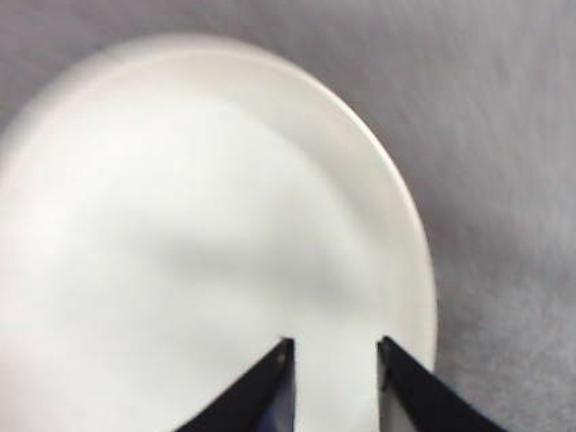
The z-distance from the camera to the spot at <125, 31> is 28.6 cm.
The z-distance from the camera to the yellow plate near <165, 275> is 26.4 cm.
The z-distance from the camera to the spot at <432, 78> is 22.9 cm.
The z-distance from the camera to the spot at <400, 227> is 21.7 cm.
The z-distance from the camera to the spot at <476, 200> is 22.1 cm.
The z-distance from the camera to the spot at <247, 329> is 24.8 cm.
